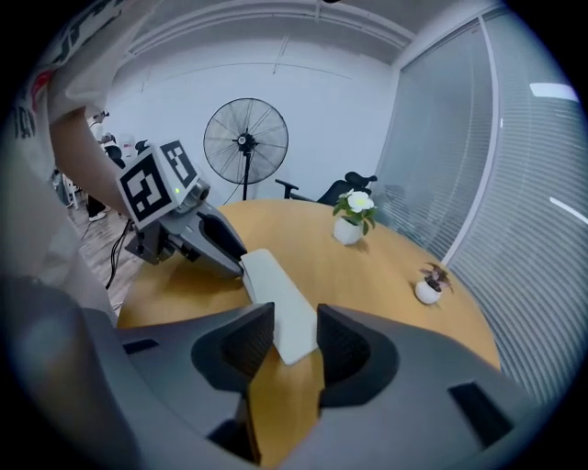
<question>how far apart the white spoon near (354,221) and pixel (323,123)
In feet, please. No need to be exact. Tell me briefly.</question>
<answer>I can't spot any white spoon.</answer>
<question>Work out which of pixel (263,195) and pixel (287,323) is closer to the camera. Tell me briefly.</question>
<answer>The nearer to the camera, of pixel (263,195) and pixel (287,323), is pixel (287,323).</answer>
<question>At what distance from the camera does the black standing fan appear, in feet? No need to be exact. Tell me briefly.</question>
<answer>The estimated depth of the black standing fan from the camera is 4 ft.</answer>
